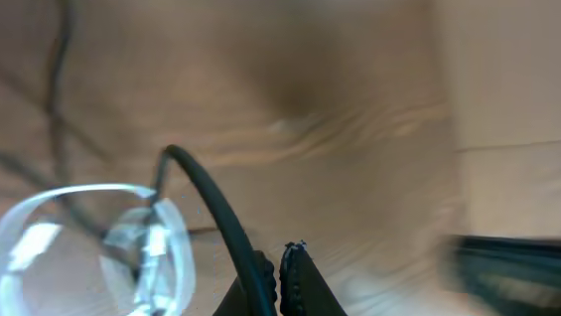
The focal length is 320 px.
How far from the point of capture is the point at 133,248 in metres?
0.27

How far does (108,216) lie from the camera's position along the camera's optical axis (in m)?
0.26

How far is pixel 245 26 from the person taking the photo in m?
0.36

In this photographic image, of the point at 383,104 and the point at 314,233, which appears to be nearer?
the point at 314,233

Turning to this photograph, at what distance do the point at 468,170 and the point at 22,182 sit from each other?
800 mm

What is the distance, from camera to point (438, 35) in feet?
2.27

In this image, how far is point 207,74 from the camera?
0.33m

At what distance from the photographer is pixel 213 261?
0.32 metres

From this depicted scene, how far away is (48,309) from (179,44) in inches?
9.61

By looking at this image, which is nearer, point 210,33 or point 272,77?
point 210,33

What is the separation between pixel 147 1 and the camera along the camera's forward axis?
0.29 metres

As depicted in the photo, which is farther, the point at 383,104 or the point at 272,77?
the point at 383,104

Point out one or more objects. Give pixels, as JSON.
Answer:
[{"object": "long black cable", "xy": [209, 199]}]

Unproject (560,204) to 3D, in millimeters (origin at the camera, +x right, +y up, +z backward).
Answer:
(550, -91, -629)

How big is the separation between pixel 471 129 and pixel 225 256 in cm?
65.2

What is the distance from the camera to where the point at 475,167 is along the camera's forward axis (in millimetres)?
735

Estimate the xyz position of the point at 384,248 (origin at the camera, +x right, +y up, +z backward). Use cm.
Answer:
(16.3, -14.2, -50.5)

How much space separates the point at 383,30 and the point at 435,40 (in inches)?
8.04
